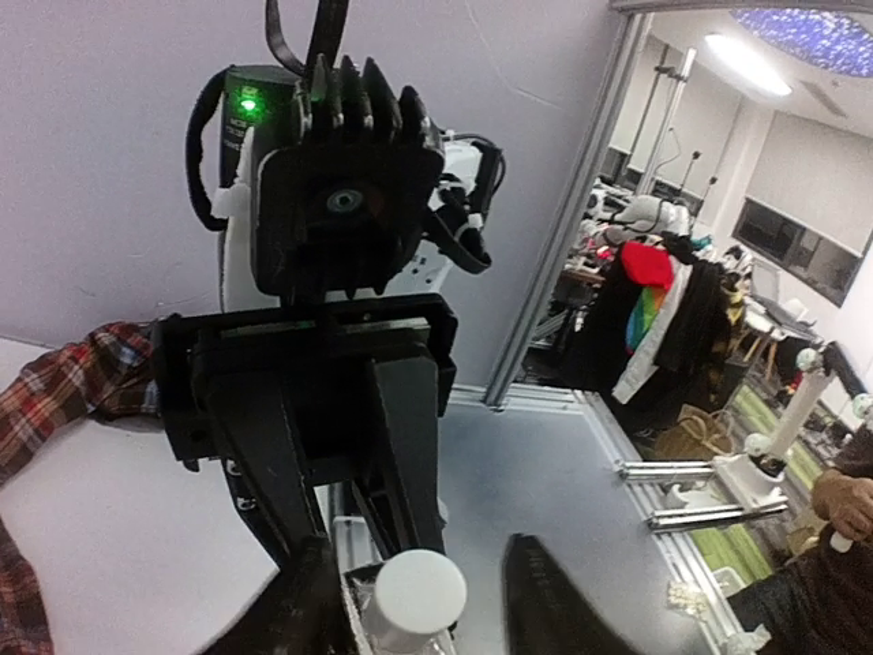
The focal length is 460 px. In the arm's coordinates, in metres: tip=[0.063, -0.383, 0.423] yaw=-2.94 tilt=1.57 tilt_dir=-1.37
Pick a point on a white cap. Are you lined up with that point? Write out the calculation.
White cap: pixel (419, 597)
Going straight down, the gripper lands: below the picture
Gap right in the picture ≈ -0.006 m
Gap up in the picture ≈ -0.022 m, ignoring height (the point only appears above the landing spot because of the viewpoint)
Picture right, in the arm's axes = (cos(yaw), sin(yaw)) = (cos(-2.94), sin(-2.94)) = (-0.980, -0.200)
Picture up, in the arm's axes = (-sin(yaw), cos(yaw)) = (0.200, -0.980)
Move = gap right × picture right + gap up × picture up = -0.006 × (-0.980, -0.200) + (-0.022) × (0.200, -0.980) = (0.001, 0.023) m
Goal = tip + move = (0.063, -0.383) + (0.001, 0.023) = (0.064, -0.360) m
Length of the move = √(0.001² + 0.023²) = 0.023 m
Lined up (within 0.02 m)? 0.023 ≥ 0.02, so no
